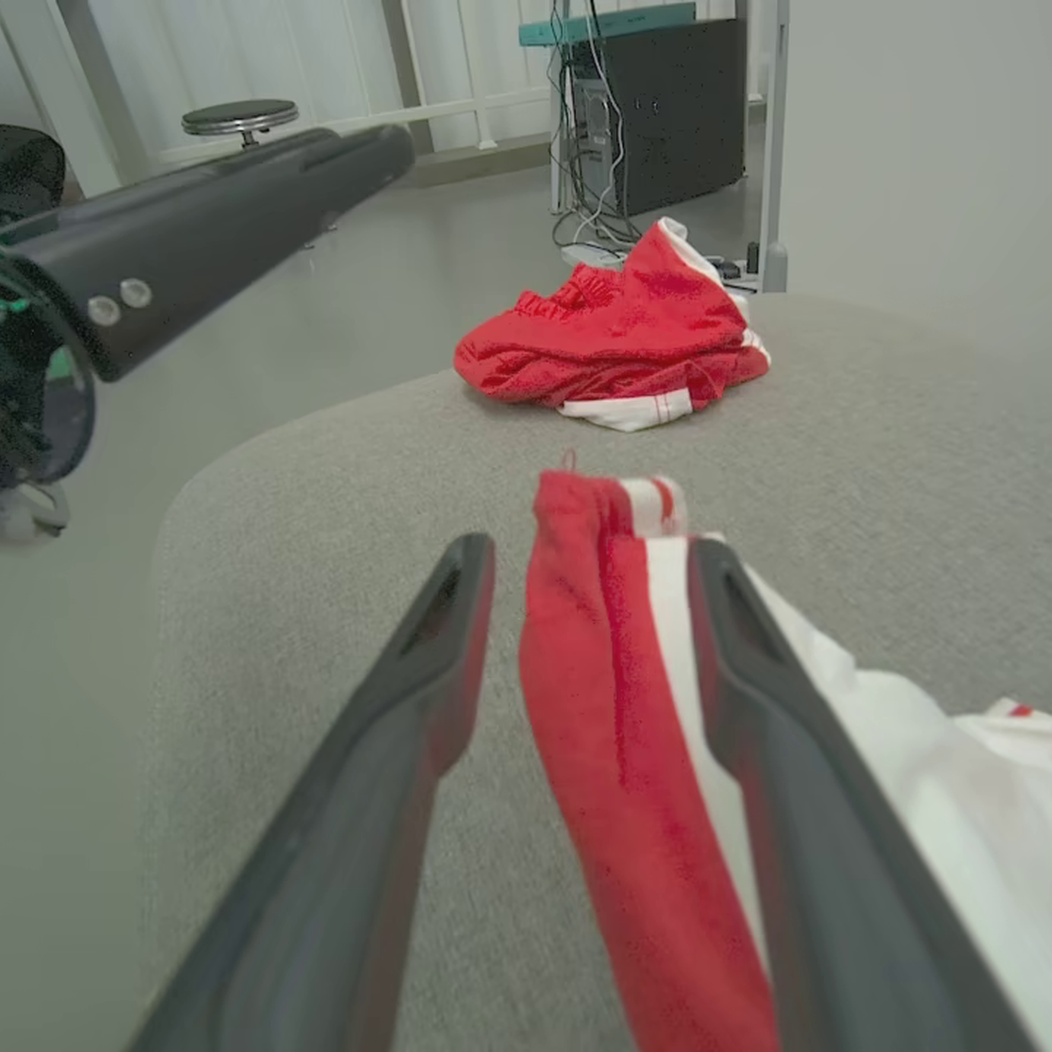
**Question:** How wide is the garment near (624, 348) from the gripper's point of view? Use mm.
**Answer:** It measures about 132 mm.

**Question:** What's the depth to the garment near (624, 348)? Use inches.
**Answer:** Its depth is about 14.8 in.

